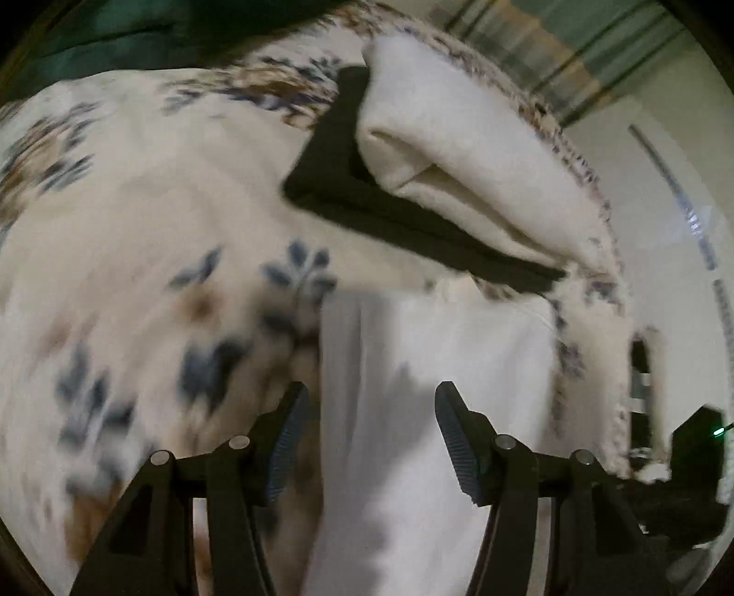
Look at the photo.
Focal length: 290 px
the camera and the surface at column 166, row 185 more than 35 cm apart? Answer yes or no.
no
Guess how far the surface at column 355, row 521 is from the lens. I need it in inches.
about 5.7 in
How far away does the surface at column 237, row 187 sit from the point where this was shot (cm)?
about 19.0 cm
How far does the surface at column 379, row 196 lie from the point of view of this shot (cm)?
about 19.9 cm
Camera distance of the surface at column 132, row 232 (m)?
about 0.144 m
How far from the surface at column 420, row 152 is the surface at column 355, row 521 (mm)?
about 246 mm
